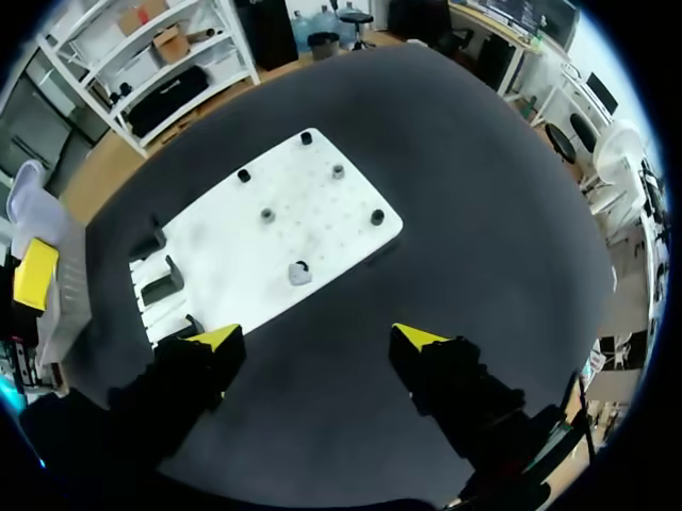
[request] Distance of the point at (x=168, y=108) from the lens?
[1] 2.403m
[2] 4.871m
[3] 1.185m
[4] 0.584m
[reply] 3
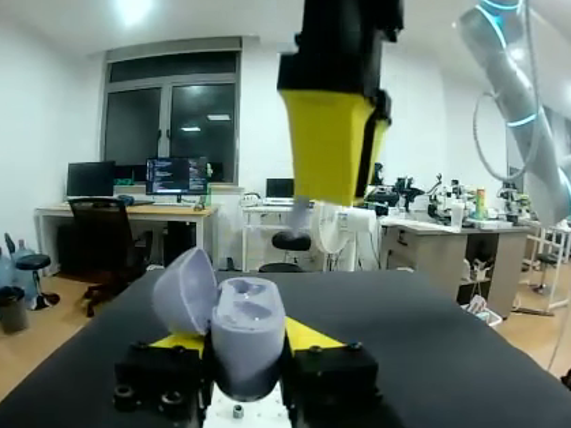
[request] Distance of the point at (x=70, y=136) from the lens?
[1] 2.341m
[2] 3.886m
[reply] 1
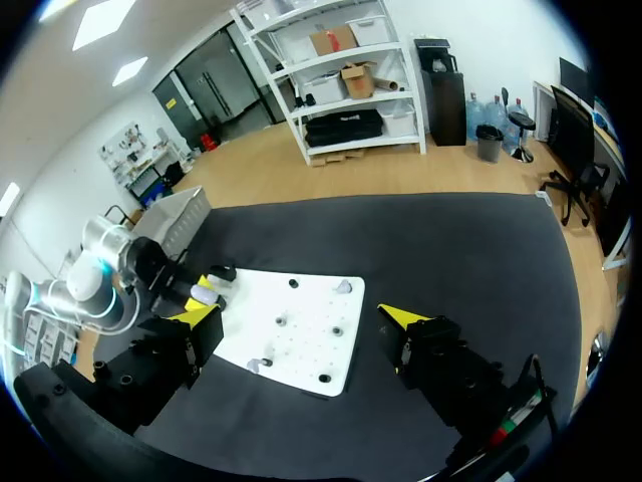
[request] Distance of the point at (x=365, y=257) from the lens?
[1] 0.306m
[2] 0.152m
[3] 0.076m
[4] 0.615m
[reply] 1
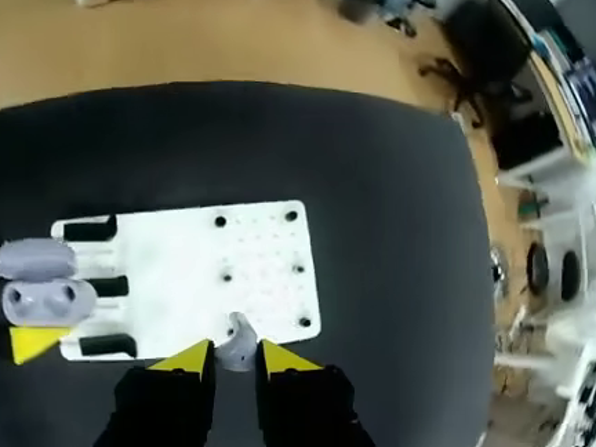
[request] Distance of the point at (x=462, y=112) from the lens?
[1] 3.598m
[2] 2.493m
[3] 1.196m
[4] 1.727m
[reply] 4
